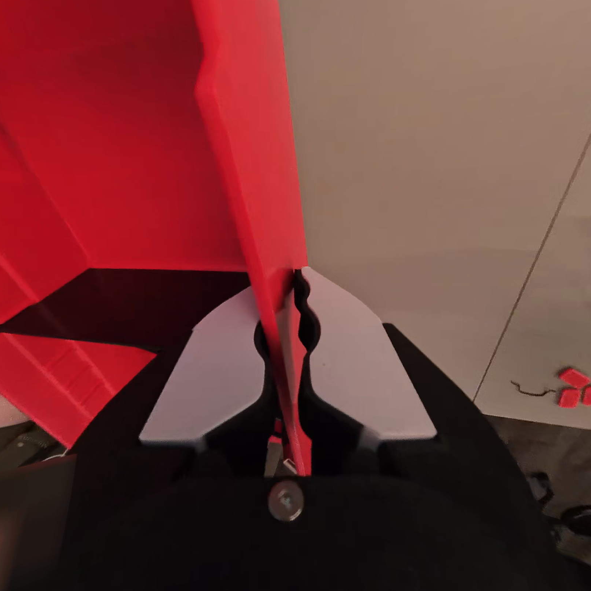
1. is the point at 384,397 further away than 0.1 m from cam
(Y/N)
N
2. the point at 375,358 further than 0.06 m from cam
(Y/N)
Y
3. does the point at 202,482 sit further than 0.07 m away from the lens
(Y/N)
N
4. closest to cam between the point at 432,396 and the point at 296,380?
the point at 432,396
